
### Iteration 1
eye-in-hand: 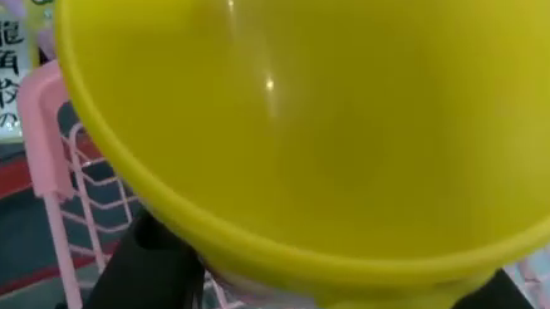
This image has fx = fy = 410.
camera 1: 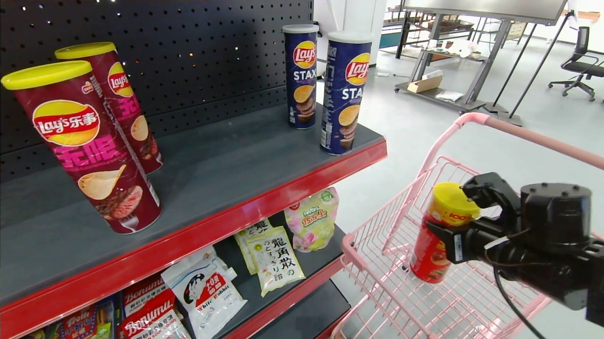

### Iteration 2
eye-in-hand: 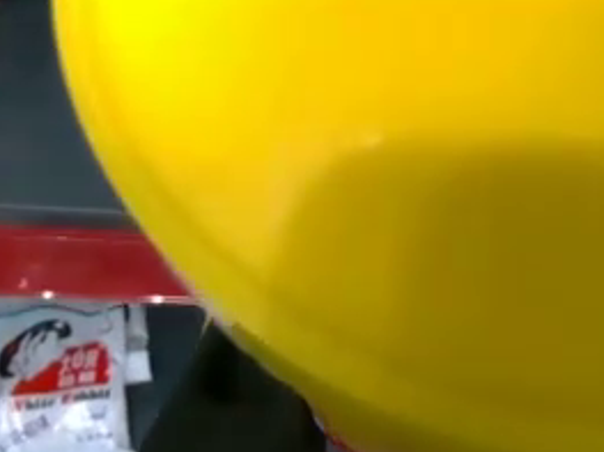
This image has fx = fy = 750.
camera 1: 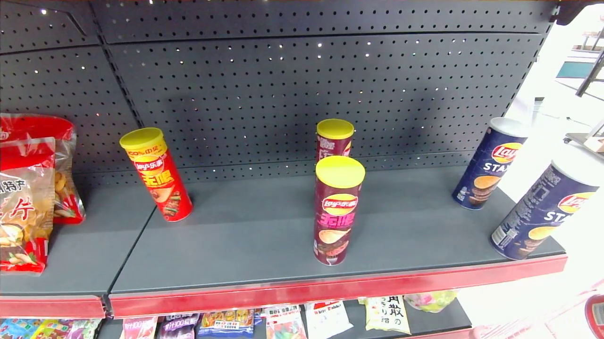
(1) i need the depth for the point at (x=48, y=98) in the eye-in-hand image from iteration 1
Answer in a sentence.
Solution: The point at (x=48, y=98) in the eye-in-hand image from iteration 1 sits about 24.1 cm away.
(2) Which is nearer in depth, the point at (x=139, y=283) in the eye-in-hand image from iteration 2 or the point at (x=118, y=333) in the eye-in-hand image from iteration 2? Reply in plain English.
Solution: The point at (x=139, y=283) in the eye-in-hand image from iteration 2, it seems.
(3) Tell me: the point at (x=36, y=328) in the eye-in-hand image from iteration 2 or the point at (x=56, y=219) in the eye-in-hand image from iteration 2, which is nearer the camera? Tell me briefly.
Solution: the point at (x=56, y=219) in the eye-in-hand image from iteration 2
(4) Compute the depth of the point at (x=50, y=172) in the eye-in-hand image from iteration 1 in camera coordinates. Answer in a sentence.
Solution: The camera is 22.0 cm from the point at (x=50, y=172) in the eye-in-hand image from iteration 1.
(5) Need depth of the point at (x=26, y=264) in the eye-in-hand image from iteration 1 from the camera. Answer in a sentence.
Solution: I'd say 76.8 cm.
